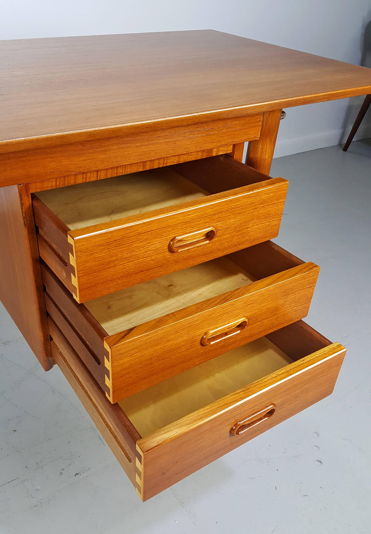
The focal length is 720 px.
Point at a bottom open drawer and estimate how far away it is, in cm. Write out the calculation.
Pixel: (205, 403)
Opposite edges: (100, 431), (340, 365)
Size in the image = √((340 − 100)² + (431 − 365)²) = 249 px
Real size ≈ 44.0 cm
Distance = focal length × real size ÷ size in the image = 720 × 44.0 ÷ 249 = 127.2 cm
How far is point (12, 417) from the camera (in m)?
1.520
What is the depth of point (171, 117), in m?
1.182
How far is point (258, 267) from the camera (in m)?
1.466
